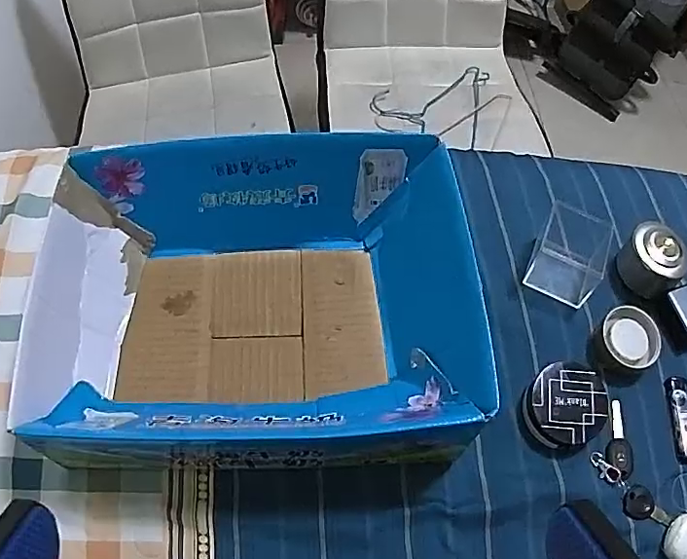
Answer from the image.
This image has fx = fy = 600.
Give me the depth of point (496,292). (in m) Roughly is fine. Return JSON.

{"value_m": 0.57}

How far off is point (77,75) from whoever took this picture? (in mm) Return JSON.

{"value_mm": 1379}

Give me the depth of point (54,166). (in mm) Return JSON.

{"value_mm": 615}

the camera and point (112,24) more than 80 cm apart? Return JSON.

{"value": true}

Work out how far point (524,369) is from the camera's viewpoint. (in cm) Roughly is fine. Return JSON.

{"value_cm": 53}

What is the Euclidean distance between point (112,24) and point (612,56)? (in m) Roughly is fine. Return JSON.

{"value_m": 1.43}

